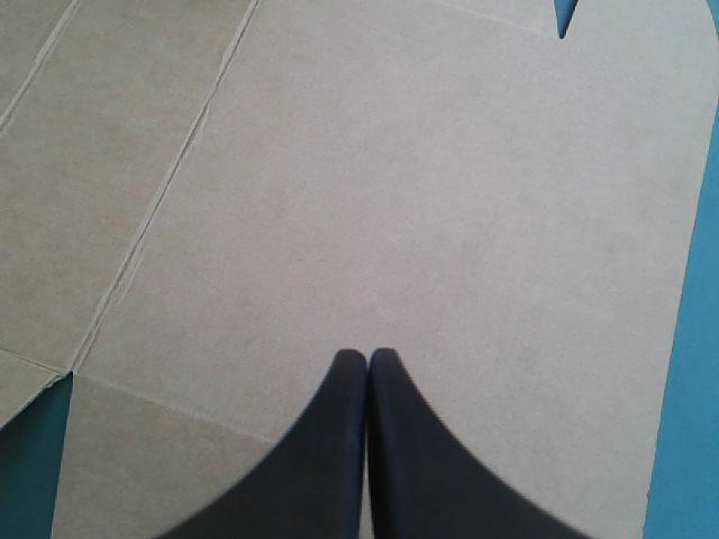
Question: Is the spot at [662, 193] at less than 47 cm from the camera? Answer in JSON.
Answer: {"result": true}

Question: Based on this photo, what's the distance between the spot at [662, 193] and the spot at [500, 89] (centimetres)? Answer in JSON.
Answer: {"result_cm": 11.2}

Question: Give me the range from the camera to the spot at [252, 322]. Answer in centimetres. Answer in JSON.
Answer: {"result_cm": 28.4}

